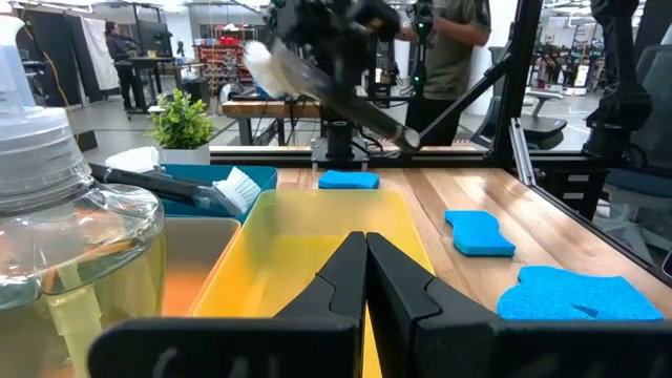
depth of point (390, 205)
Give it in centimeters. ~46.6 cm
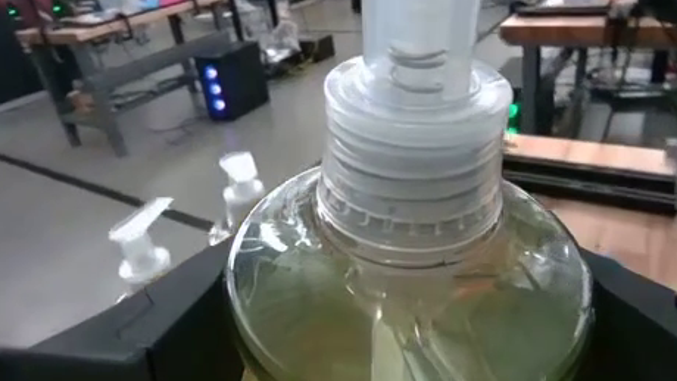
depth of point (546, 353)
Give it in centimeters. ~7.0 cm
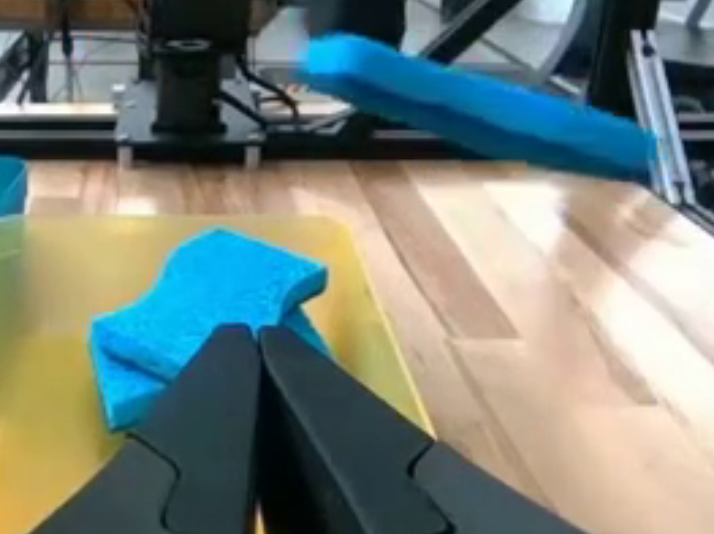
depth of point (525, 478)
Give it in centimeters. ~40.7 cm
